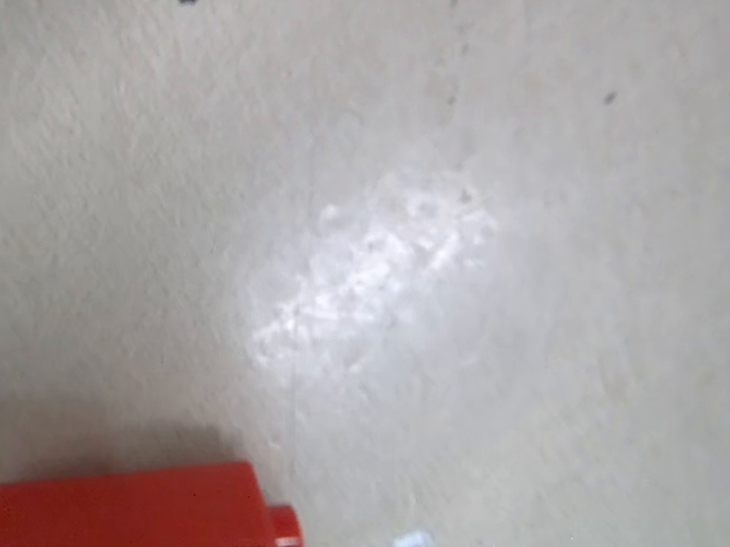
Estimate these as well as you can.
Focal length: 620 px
How far does the desk located at (167, 107) lie from the point of view of this shot? -> 8.1 centimeters.
From the camera, how far is the point at (319, 160)? -> 9.1 centimeters.
Now determine: the point at (364, 469) or the point at (204, 150), which is farther from the camera? -> The point at (364, 469).
Distance of the point at (200, 309) from the lens? -> 9.0 centimeters.
